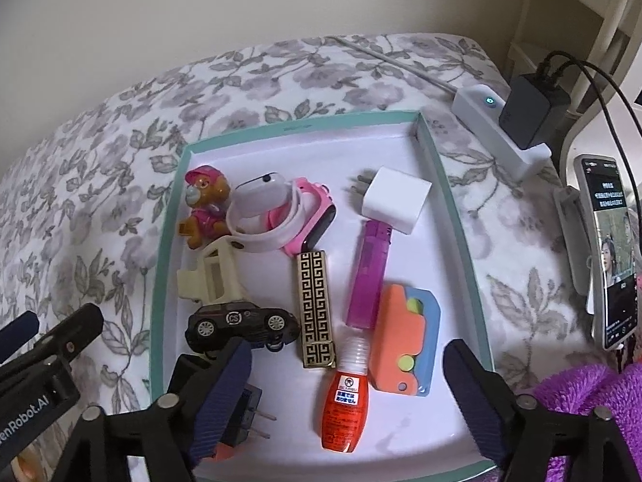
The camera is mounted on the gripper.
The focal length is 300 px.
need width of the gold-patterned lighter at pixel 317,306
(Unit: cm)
2.0 cm.
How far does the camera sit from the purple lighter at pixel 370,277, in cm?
20.5 cm.
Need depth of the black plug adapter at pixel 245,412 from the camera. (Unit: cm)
14.4 cm.
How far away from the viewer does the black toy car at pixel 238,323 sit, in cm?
16.6 cm.
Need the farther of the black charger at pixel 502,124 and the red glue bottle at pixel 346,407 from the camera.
The black charger.
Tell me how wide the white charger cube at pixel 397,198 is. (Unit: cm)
4.3 cm.
